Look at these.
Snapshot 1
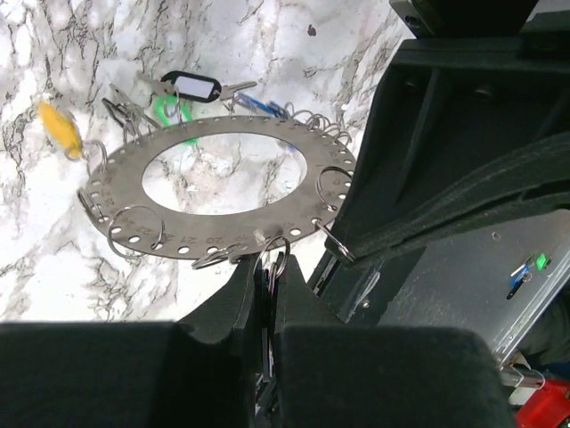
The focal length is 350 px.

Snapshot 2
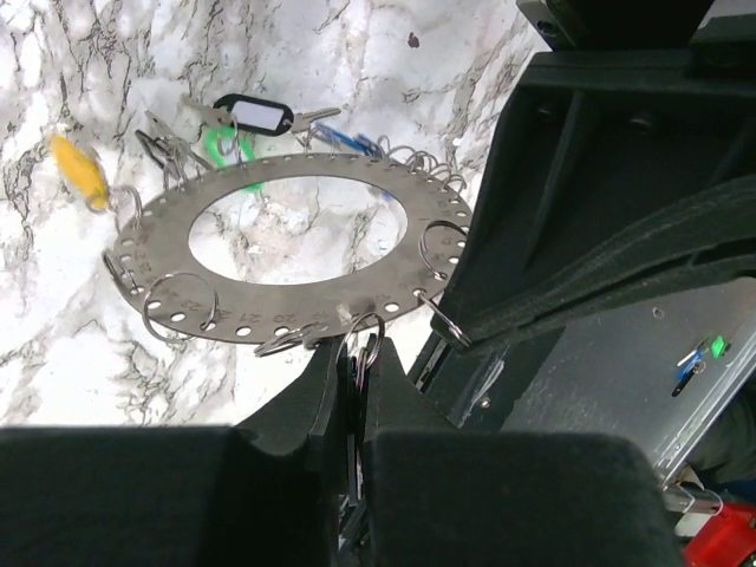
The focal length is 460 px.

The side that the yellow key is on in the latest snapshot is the left.
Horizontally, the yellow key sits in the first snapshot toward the left.
